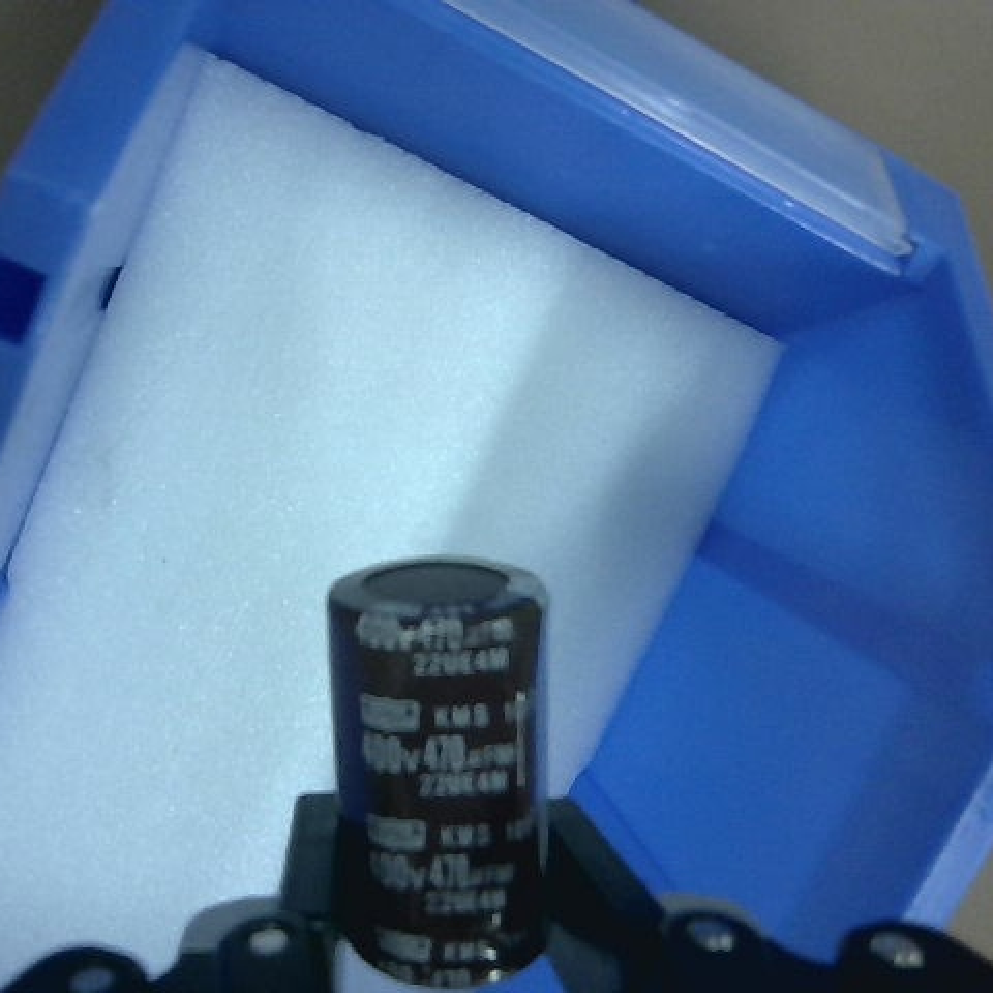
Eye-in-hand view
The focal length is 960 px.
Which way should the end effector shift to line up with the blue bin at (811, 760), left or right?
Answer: Right, that's it.
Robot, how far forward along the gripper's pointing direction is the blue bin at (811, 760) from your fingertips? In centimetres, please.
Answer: 7.7 centimetres or so.
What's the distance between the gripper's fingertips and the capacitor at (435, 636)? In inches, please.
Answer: Distance is 2.0 inches.
